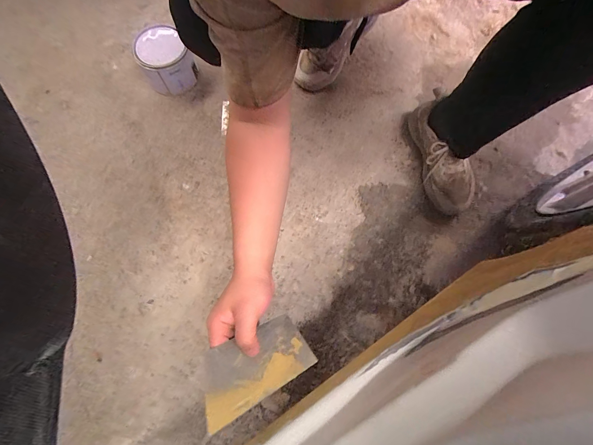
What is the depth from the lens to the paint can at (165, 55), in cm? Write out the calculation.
Edge pixels: (147, 27), (184, 93)
Actual span across the line of sight ≈ 19.0 cm
Apparent span = sqrt((184 - 147)^2 + (93 - 27)^2) = 76 px
Focal length ≈ 280 px
Depth = focal length * actual span / apparent span = 280 * 19.0 / 76 = 70.0 cm
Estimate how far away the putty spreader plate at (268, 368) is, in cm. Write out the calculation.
Edge pixels: (206, 431), (315, 354)
Actual span across the line of sight ≈ 15.7 cm
Apparent span = sqrt((315 - 206)^2 + (431 - 354)^2) = 133 px
Depth = focal length * actual span / apparent span = 280 * 15.7 / 133 = 33.1 cm
